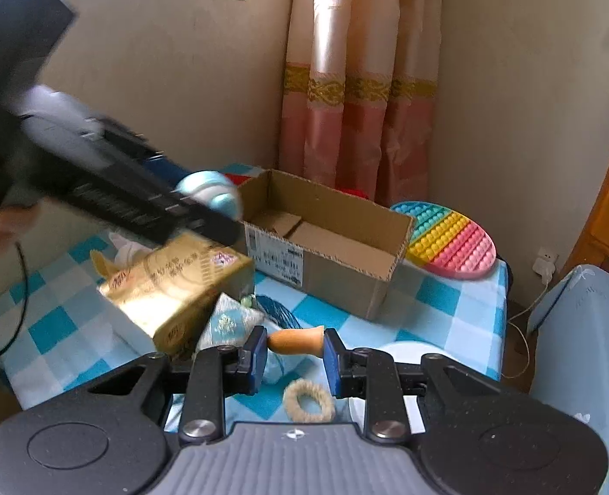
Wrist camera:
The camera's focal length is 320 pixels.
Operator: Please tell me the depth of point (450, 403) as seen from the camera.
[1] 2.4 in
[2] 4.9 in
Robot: 1
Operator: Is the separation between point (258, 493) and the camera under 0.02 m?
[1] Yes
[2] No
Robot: 2
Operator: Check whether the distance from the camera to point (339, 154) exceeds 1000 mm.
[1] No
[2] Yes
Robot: 1
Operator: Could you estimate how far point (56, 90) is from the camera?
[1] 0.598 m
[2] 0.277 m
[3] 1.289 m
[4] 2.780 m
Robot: 2
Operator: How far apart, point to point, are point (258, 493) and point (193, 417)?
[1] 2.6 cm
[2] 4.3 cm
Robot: 1
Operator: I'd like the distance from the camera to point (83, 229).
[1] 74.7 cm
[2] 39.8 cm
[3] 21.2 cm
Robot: 2
